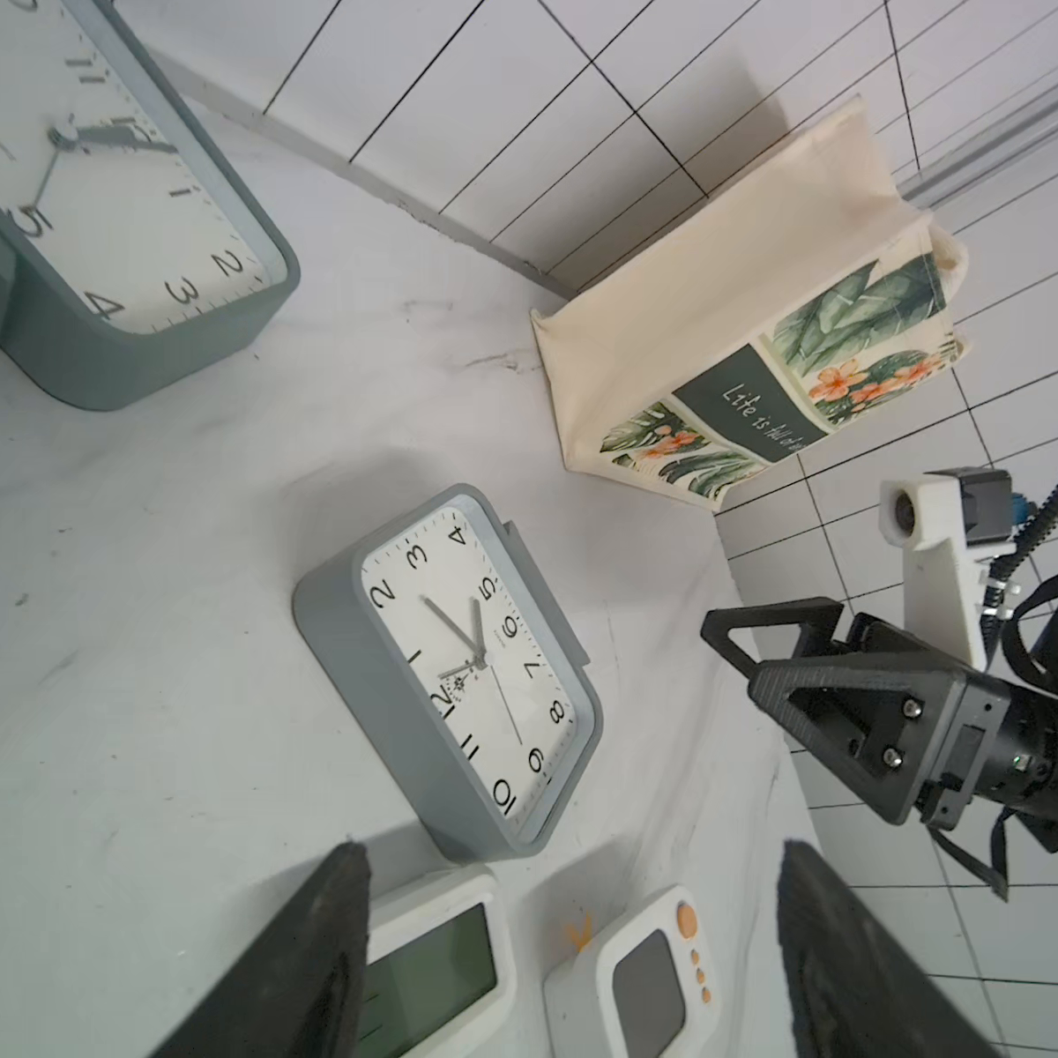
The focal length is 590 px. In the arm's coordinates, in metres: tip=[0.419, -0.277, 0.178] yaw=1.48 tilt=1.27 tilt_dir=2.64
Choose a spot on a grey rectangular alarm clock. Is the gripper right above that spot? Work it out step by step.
Grey rectangular alarm clock: pixel (471, 668)
Where the gripper would land: (140, 912)
Error right in the picture: about 0.098 m
Error up in the picture: about 0.095 m
Picture right, in the arm's axes = (cos(yaw), sin(yaw)) = (cos(1.48), sin(1.48)) = (0.091, 0.996)
Picture up, in the arm's axes = (-sin(yaw), cos(yaw)) = (-0.996, 0.091)
Move = error right * picture right + error up * picture up = 0.098 * (0.091, 0.996) + 0.095 * (-0.996, 0.091) = (-0.086, 0.106) m
Target = tip + move = (0.419, -0.277) + (-0.086, 0.106) = (0.333, -0.171) m
Distance to move = sqrt((-0.086)^2 + 0.106^2) = 0.136 m
Lined up (within 0.02 m)? 0.136 >= 0.02, so no
